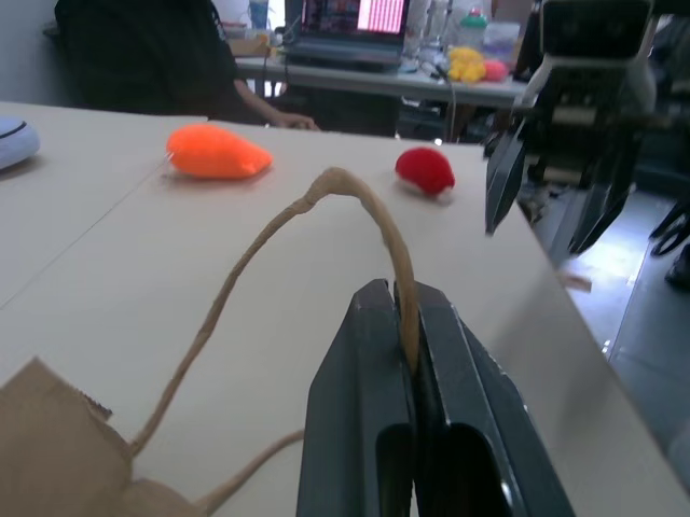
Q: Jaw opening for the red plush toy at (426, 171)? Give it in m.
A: The red plush toy at (426, 171): about 0.068 m.
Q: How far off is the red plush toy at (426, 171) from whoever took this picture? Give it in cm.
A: 47.7 cm or so.
